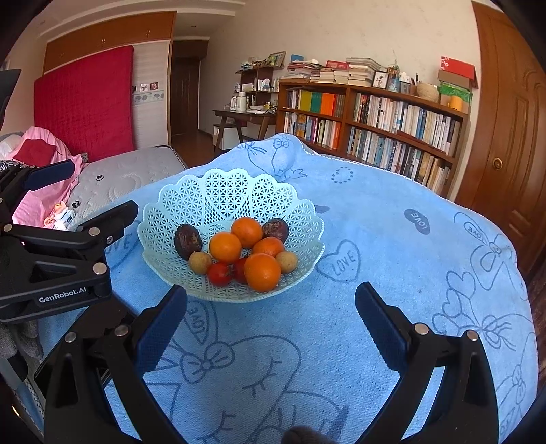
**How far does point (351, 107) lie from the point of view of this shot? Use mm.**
The camera is 1230 mm from point (351, 107).

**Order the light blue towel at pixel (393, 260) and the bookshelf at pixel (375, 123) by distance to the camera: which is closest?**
The light blue towel, by the look of it.

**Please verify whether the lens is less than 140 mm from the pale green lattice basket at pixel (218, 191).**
No

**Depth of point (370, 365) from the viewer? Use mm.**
The depth is 151 mm.

